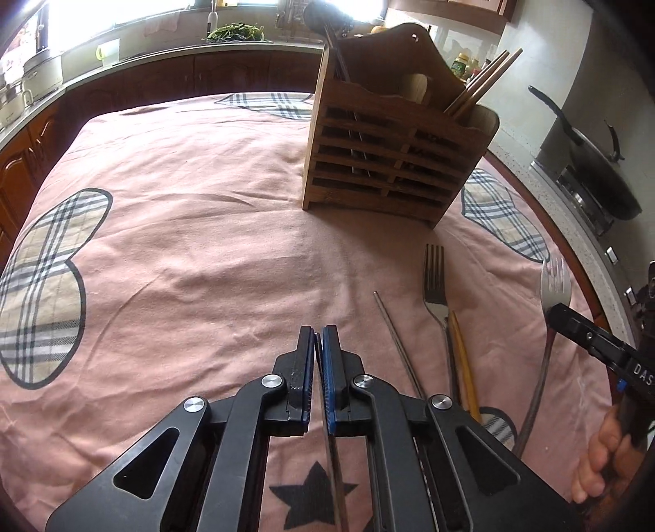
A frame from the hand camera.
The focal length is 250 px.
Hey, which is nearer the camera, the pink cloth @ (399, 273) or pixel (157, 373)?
pixel (157, 373)
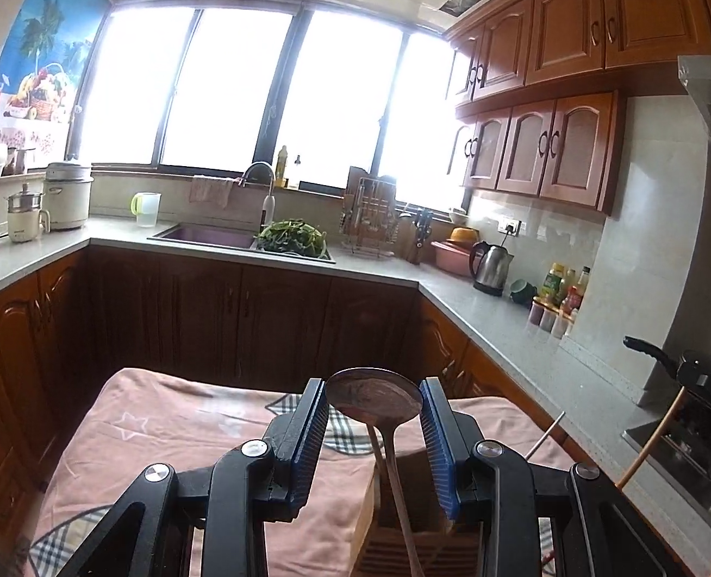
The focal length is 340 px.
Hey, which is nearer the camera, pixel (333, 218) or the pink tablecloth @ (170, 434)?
pink tablecloth @ (170, 434)
